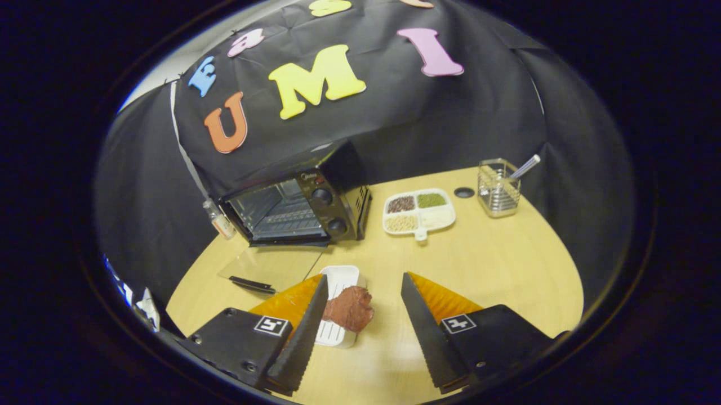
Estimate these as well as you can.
Checking the toaster oven at 296,205 against the wooden table at 495,264, the one with less depth is the wooden table.
The camera's distance to the white tray at 341,284 comes out to 9.8 inches.
Measured from the camera, the farther of the point at 417,148 and the point at 433,212 is the point at 417,148.
The range from the camera to the point at 426,190 is 17.5 inches.
Of the point at 269,137 and the point at 414,307, the more distant from the viewpoint is the point at 269,137.
The distance from the camera to the point at 273,237 is 16.4 inches.
